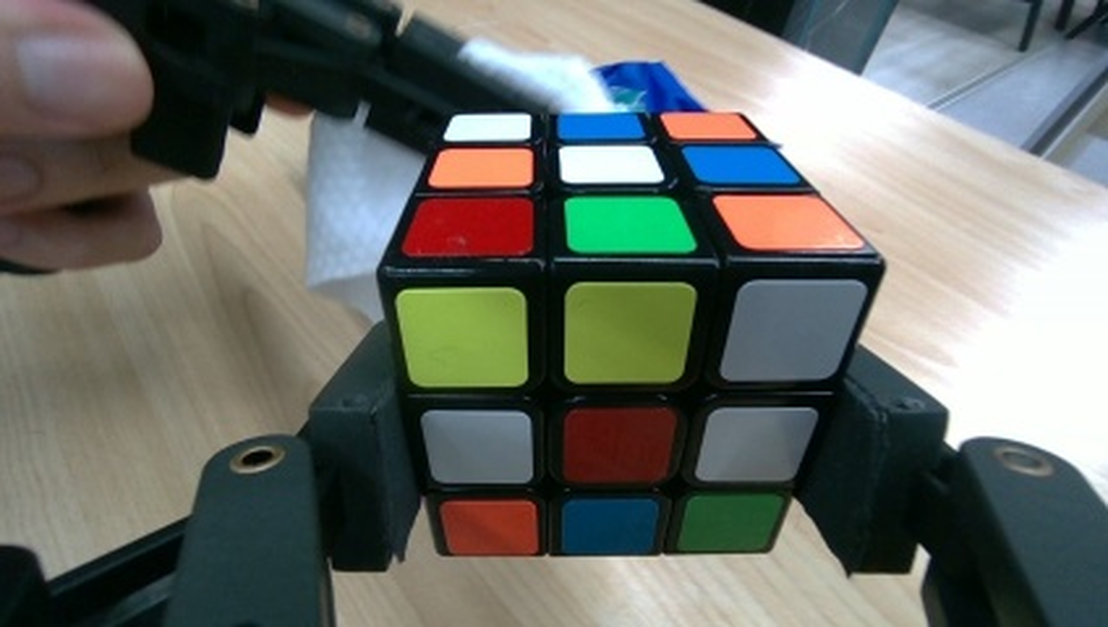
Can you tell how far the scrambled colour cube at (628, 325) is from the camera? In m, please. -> 0.068 metres
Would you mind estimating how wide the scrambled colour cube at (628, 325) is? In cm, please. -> 5.7 centimetres
